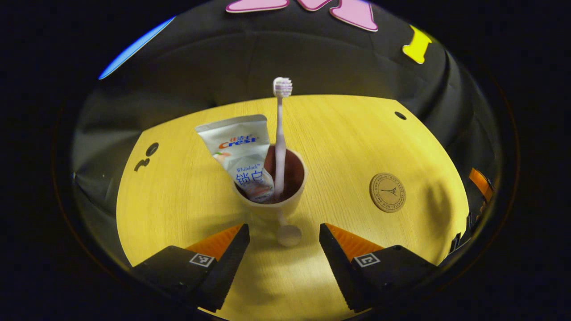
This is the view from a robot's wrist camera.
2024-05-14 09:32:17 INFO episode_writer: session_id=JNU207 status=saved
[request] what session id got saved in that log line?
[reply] JNU207
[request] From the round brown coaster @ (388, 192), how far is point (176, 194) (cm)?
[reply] approx. 36.6 centimetres
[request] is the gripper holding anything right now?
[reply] No, the jaws are open and nothing is between them.
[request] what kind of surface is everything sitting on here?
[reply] a light wood tabletop
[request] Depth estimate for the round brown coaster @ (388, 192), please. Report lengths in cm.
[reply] approx. 20.0 centimetres
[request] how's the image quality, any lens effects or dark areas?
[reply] It's a fisheye view with strong curved distortion and black corners, but the middle is reasonably clear.
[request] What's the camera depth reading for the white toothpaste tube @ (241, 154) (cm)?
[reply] approx. 10.6 centimetres
